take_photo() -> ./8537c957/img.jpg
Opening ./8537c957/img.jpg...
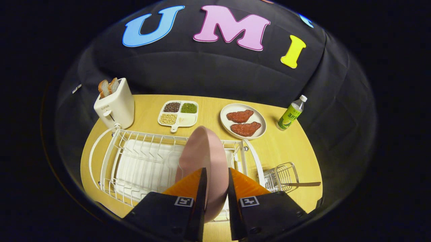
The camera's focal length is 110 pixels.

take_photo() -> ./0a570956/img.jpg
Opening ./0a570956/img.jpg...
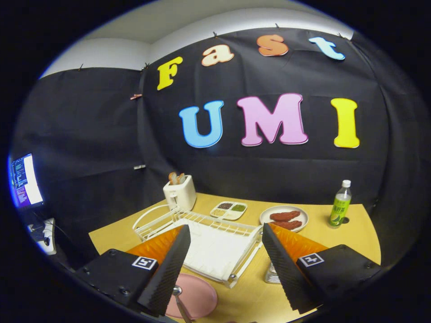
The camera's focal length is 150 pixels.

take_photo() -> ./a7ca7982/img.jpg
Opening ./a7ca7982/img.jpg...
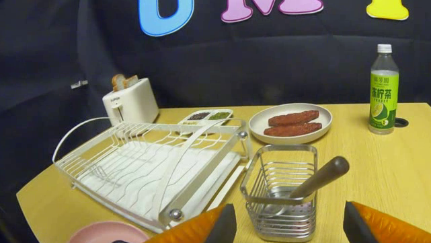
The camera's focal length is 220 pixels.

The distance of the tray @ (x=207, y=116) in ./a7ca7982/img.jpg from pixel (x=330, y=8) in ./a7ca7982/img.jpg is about 56.2 centimetres.
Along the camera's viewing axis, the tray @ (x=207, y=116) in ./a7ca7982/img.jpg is 68.5 centimetres out.
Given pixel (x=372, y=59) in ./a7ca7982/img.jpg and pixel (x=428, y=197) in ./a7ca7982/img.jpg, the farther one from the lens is pixel (x=372, y=59) in ./a7ca7982/img.jpg.
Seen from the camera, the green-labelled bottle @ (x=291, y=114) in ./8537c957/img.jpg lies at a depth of 39.8 centimetres.
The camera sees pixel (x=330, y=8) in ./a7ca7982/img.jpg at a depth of 55.1 centimetres.
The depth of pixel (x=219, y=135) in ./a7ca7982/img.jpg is 52.3 centimetres.
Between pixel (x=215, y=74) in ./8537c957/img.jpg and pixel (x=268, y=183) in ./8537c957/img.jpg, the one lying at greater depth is pixel (x=215, y=74) in ./8537c957/img.jpg.
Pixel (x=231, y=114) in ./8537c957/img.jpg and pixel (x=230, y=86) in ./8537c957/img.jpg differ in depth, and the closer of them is pixel (x=231, y=114) in ./8537c957/img.jpg.
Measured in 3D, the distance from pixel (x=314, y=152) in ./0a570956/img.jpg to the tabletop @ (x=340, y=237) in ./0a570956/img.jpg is 48.2 centimetres.
